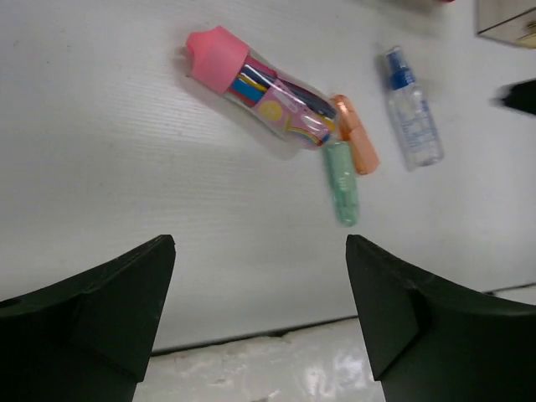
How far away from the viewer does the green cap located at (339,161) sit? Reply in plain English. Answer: Roughly 31.7 cm from the viewpoint.
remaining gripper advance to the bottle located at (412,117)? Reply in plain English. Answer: Something like 21.4 cm.
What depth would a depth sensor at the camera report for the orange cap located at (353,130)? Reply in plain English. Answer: About 32.5 cm.
